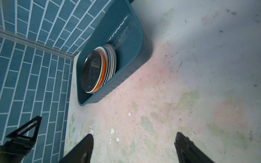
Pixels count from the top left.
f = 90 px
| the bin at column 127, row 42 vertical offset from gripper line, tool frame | up by 6.7cm |
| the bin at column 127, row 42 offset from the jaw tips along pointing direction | 31.5cm |
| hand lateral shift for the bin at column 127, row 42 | left by 1.5cm |
